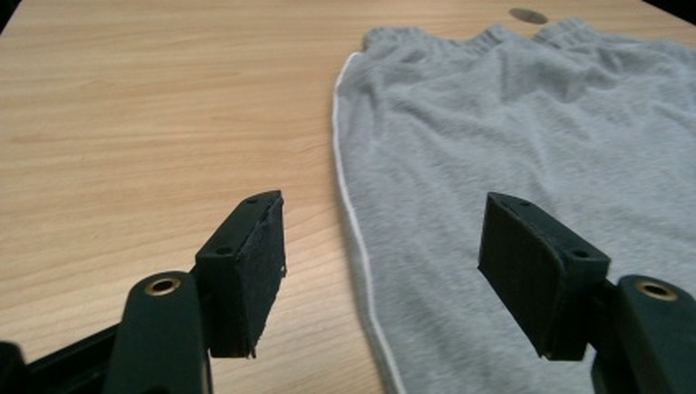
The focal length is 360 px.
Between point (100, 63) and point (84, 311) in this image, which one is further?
point (100, 63)

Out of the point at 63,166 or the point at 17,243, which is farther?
the point at 63,166

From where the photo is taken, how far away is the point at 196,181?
20.9cm

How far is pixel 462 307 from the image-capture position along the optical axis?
6.74 inches

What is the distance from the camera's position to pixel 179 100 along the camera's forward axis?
0.259 m

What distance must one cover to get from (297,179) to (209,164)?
0.183 feet

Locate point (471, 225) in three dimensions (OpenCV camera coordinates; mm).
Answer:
(73, 17, 209)

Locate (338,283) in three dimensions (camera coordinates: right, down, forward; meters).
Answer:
(-0.005, 0.042, 0.176)

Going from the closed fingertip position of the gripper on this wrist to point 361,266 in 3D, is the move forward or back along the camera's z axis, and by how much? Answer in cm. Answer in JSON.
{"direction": "forward", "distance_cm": 7.0}

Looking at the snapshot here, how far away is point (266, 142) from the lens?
0.239m

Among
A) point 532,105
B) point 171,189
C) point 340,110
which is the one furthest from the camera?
point 532,105

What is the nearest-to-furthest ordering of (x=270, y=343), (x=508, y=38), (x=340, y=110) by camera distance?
(x=270, y=343) → (x=340, y=110) → (x=508, y=38)

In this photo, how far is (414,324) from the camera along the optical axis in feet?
0.539

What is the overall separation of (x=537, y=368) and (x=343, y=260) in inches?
3.95

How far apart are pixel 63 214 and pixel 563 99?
370 millimetres

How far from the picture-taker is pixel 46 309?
15.3cm

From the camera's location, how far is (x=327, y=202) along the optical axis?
21.0 centimetres

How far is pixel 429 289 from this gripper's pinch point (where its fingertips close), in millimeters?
79

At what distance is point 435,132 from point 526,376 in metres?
0.169

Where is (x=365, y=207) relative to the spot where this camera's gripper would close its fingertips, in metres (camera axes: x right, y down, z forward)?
(0.000, -0.001, 0.097)

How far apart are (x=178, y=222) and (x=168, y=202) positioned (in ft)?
0.053

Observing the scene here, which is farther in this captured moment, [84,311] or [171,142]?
[171,142]

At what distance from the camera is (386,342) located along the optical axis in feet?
0.516

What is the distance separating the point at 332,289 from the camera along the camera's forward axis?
174 mm

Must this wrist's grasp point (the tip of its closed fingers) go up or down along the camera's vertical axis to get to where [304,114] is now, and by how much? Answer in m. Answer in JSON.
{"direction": "up", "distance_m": 0.069}

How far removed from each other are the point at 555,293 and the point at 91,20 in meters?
0.416

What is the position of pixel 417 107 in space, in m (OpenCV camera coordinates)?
(0.053, -0.068, 0.271)
